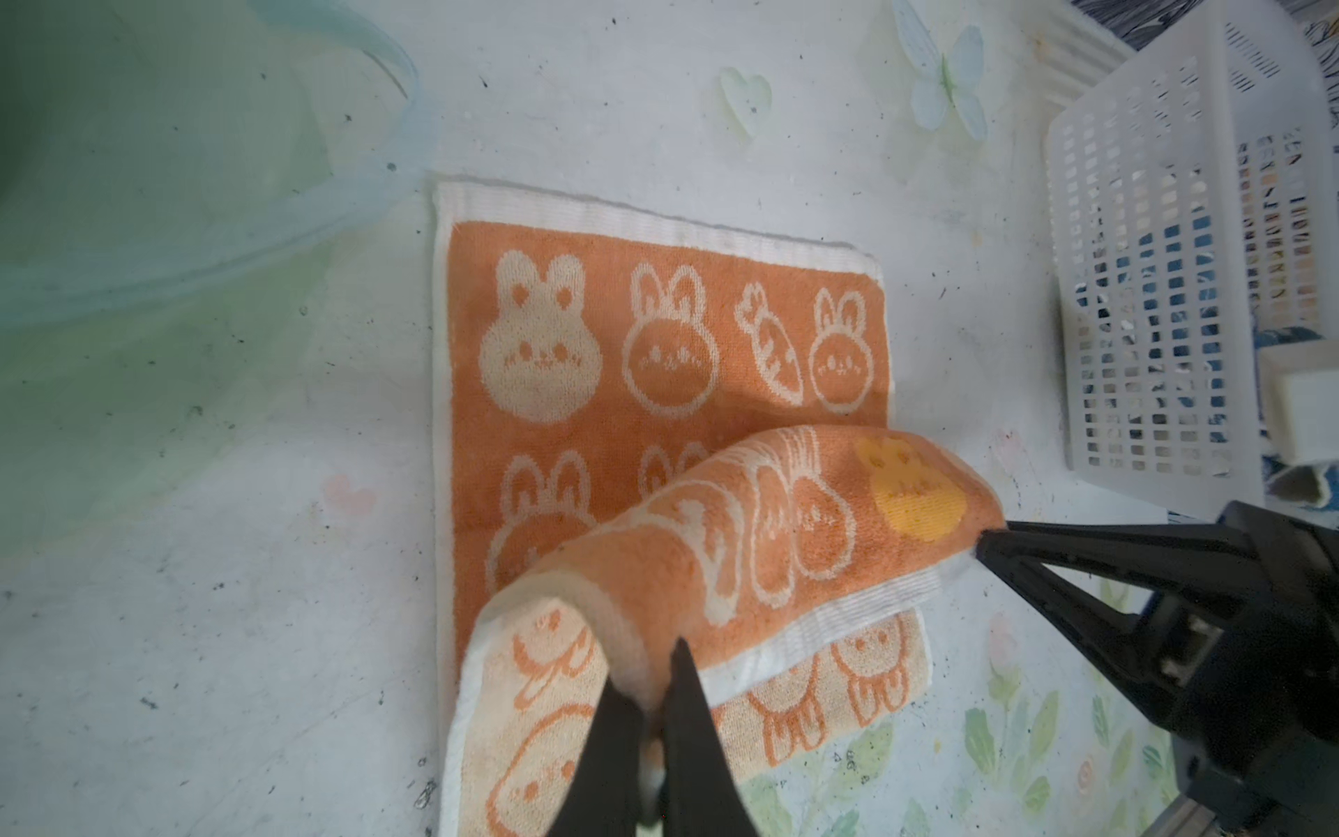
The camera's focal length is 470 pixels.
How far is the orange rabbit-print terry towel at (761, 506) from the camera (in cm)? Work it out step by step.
Physical size ≈ 25.0 cm
Opposite edges: (437, 510), (997, 504)
Size in pixels = √((997 - 437)² + (510 - 504)²) = 560 px
Distance = focal length · physical size / size in pixels = 470 · 25.0 / 560 = 21.0 cm
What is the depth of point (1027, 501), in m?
0.356
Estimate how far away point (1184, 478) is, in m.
0.310
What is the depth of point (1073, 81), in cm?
41.7
